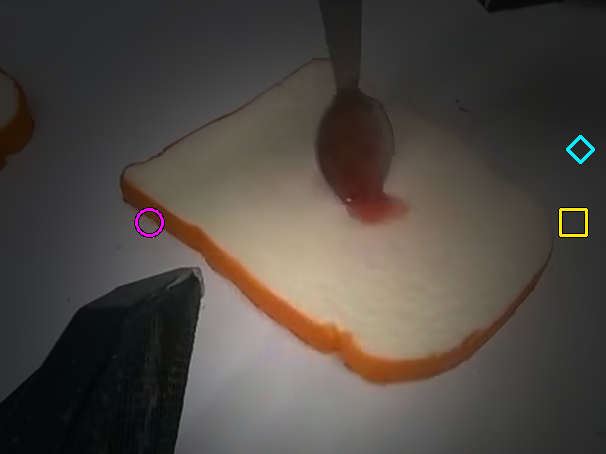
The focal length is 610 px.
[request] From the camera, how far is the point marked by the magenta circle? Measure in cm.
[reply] Around 24.1 centimetres.
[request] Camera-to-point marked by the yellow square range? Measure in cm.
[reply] I'd estimate 23.5 centimetres.
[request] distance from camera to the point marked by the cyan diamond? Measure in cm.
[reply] 26.3 centimetres or so.
